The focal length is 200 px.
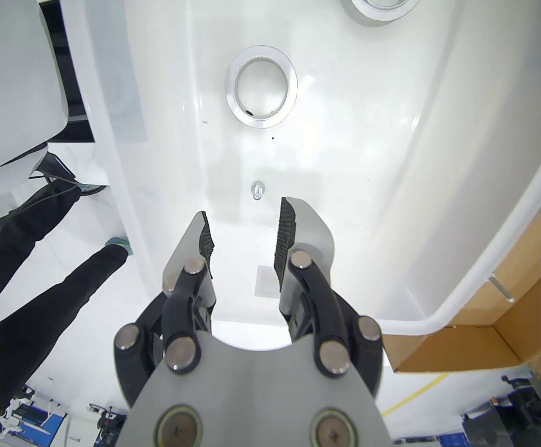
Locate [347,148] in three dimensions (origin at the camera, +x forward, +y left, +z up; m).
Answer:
(0.162, -0.073, 0.057)

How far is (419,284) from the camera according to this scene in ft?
0.47

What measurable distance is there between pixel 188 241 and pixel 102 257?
1078 mm

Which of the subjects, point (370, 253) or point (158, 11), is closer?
point (158, 11)

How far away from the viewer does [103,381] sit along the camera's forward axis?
2.46 m

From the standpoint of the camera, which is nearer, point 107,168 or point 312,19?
point 107,168

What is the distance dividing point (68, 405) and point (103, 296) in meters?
4.47

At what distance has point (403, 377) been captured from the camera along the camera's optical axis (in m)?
1.88

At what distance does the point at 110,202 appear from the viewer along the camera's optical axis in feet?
3.27

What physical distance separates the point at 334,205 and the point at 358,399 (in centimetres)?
16.1

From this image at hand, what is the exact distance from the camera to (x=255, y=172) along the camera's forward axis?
180 mm

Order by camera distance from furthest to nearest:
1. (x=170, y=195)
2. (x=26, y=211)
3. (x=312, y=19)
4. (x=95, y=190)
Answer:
(x=95, y=190) > (x=26, y=211) > (x=170, y=195) > (x=312, y=19)

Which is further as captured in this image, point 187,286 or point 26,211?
point 26,211

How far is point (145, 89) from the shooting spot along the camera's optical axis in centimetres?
15.0

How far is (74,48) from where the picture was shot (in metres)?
0.06

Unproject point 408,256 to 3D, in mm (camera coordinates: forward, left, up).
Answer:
(167, -130, -33)

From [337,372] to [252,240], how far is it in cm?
17.4

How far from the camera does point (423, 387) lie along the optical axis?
6.434 feet

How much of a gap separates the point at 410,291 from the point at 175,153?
22.2 centimetres

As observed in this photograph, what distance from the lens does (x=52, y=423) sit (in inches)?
123.91

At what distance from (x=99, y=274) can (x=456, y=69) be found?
1176 millimetres

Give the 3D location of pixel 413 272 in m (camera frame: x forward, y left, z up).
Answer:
(0.155, -0.125, -0.043)

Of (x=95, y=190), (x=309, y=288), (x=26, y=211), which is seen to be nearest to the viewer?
(x=309, y=288)
